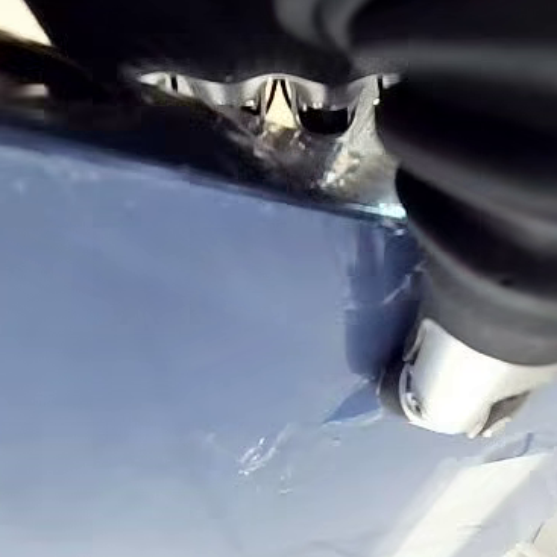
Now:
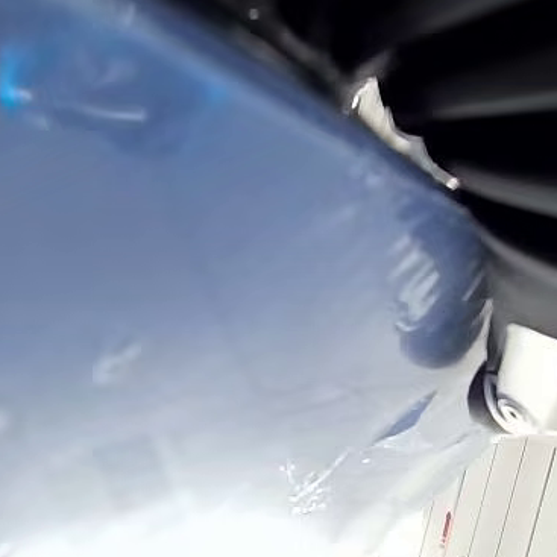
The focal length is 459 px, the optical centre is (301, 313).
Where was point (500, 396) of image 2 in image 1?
on the gripper
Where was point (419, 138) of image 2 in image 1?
on the gripper
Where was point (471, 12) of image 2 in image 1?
on the gripper
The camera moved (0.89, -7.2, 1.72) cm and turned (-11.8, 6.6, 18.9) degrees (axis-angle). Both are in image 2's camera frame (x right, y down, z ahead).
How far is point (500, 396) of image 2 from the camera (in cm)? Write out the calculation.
Match in image 1: it moves with the camera, so can't triangulate
Depth ~ 9.4 cm
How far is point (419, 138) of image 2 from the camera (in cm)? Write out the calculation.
Match in image 1: it moves with the camera, so can't triangulate
Depth ~ 6.4 cm
